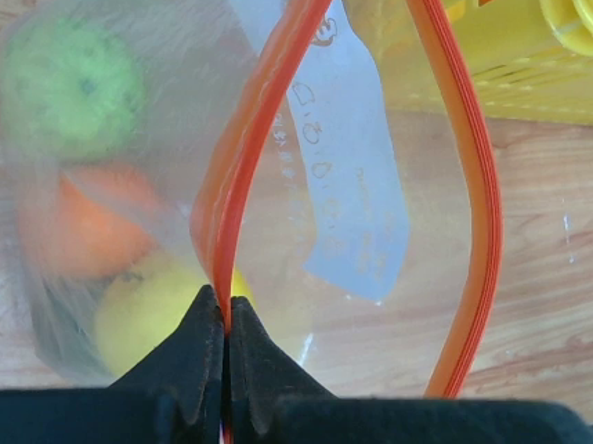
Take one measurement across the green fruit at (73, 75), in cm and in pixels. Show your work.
Physical size ≈ 9.1 cm
Endpoints: (60, 158), (82, 21)
Size in pixels = √((82 − 60)² + (158 − 21)²) = 139 px
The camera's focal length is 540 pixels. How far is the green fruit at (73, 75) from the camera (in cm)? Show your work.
Distance from the camera = focal length × physical size / size in pixels = 540 × 9.1 / 139 = 35.4 cm
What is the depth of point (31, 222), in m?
0.34
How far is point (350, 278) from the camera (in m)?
0.40
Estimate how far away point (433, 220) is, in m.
0.43
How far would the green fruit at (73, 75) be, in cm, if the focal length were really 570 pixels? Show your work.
Distance from the camera = focal length × physical size / size in pixels = 570 × 9.1 / 139 = 37.3 cm
